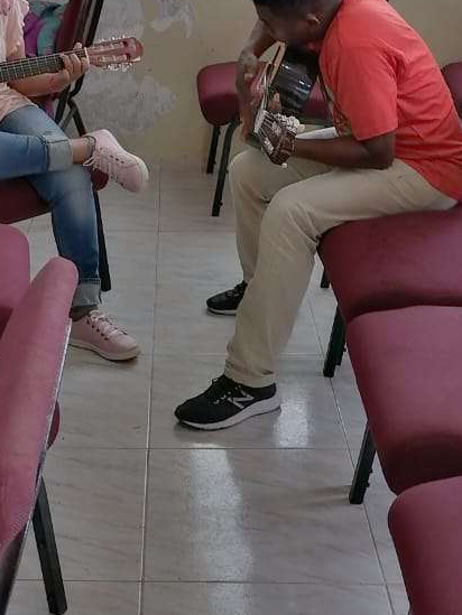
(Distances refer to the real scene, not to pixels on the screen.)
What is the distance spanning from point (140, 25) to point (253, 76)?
1.36 metres

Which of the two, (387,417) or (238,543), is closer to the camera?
(387,417)

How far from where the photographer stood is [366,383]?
70.0 inches

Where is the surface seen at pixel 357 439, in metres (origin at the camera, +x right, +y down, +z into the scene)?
(0.29, 0.30, 2.38)

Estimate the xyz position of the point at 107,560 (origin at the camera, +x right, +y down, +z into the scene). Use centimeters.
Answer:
(-25, 50, 202)

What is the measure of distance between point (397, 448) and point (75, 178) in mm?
1303

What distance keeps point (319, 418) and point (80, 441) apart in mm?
580

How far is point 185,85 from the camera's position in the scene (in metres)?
3.84

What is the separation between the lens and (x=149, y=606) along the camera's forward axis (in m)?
1.92

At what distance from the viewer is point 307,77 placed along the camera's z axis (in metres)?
2.47

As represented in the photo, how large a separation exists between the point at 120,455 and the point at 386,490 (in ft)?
1.96

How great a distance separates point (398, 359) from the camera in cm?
178

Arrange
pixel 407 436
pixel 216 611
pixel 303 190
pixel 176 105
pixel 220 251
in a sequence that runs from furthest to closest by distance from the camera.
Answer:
pixel 176 105
pixel 220 251
pixel 303 190
pixel 216 611
pixel 407 436

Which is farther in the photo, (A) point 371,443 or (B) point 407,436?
(A) point 371,443

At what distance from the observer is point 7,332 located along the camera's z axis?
1147 millimetres

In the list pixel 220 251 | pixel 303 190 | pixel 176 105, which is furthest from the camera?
pixel 176 105

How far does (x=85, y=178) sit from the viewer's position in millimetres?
2595

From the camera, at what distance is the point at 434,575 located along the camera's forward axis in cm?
135

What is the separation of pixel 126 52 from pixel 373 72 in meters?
0.90

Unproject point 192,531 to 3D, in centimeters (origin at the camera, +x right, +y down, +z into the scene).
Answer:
(-8, 46, 210)

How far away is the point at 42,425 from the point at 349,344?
3.44ft

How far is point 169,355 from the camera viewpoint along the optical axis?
2687 mm

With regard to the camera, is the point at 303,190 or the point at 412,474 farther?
the point at 303,190
